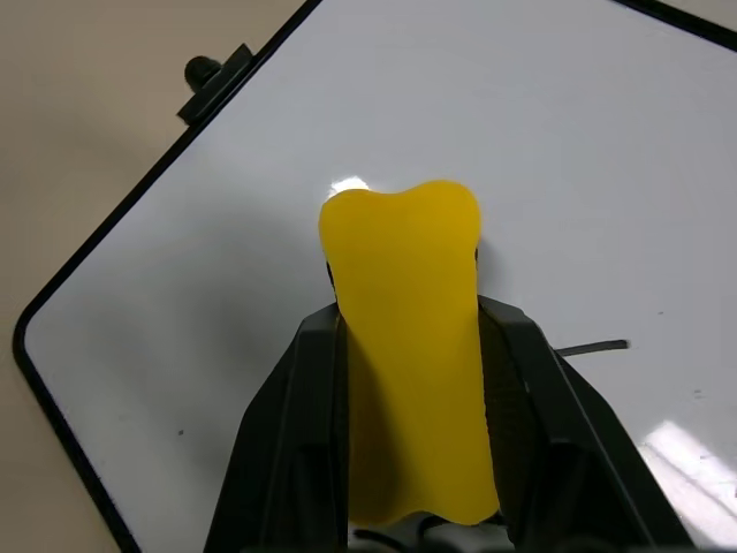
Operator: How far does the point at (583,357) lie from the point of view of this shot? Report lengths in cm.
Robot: 10.4 centimetres.
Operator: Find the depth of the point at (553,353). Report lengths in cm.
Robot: 7.4 centimetres.
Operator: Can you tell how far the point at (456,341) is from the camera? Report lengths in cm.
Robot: 8.8 centimetres.
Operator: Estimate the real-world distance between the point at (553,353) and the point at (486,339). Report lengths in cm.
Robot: 1.4 centimetres.
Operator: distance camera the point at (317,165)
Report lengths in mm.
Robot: 134 millimetres.
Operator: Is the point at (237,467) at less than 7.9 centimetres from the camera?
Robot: Yes.
